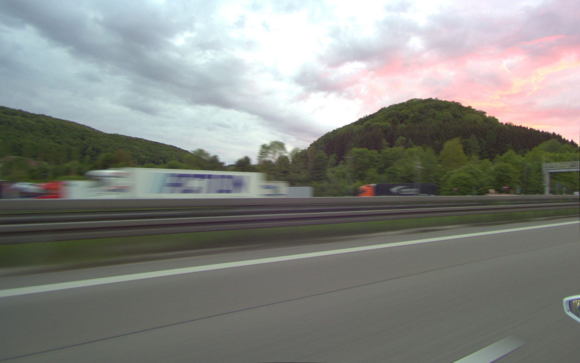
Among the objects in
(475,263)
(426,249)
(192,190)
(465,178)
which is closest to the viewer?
(475,263)

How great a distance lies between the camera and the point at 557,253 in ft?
22.3

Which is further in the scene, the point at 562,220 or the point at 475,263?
the point at 562,220

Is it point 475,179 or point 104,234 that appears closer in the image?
point 104,234

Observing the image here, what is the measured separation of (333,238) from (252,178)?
1067 inches

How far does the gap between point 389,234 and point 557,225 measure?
815 centimetres

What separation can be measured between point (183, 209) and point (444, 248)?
23.7 feet

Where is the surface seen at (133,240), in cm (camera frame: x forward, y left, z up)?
(778, 416, -141)

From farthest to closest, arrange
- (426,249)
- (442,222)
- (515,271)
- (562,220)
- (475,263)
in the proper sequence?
(562,220), (442,222), (426,249), (475,263), (515,271)

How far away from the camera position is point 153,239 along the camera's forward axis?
7947 millimetres

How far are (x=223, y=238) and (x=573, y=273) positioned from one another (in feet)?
22.8

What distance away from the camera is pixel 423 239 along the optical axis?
833cm

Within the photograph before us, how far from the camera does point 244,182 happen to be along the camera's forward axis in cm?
3369

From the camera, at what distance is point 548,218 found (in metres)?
14.6

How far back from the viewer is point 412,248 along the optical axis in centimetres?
710

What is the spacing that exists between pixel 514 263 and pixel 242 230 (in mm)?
6022

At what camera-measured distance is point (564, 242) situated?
27.0ft

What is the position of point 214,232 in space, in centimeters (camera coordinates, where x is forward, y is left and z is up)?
(721, 188, -113)

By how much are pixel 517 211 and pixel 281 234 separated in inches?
575

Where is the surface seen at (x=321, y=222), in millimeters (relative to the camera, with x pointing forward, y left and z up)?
(8134, -795, -1019)

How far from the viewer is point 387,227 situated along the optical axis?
1052 cm

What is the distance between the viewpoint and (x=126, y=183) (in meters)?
27.3

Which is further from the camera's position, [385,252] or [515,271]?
[385,252]
